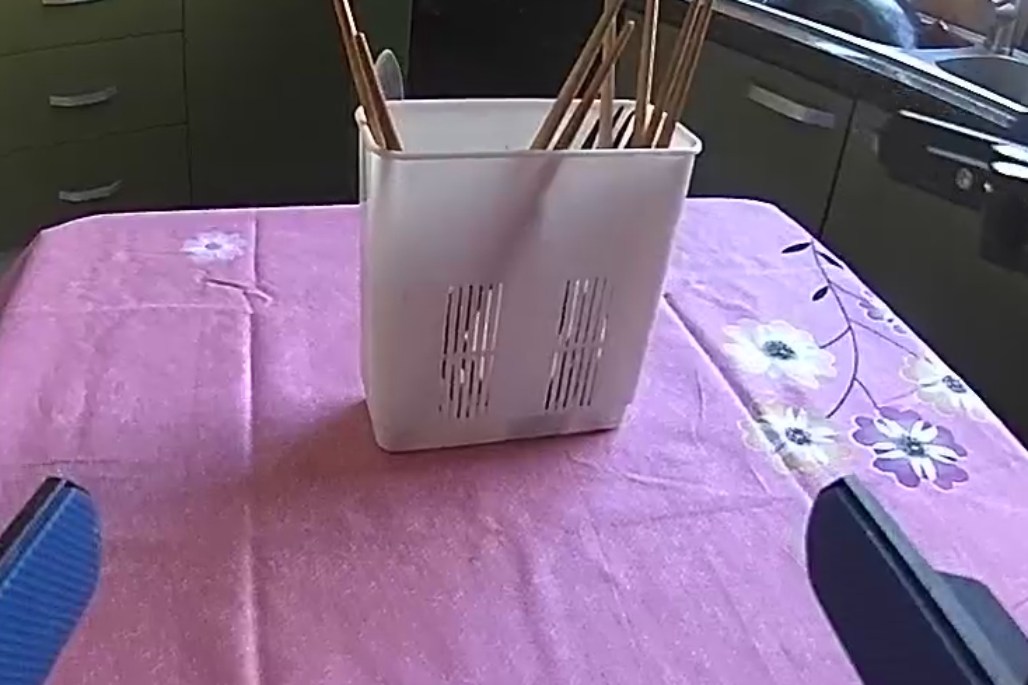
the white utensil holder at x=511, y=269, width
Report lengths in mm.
138 millimetres.
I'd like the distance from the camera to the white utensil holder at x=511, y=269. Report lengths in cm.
36.9 centimetres.
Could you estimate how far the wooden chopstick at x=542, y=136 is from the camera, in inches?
13.9 inches.
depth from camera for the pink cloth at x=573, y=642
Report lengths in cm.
31.7 centimetres.
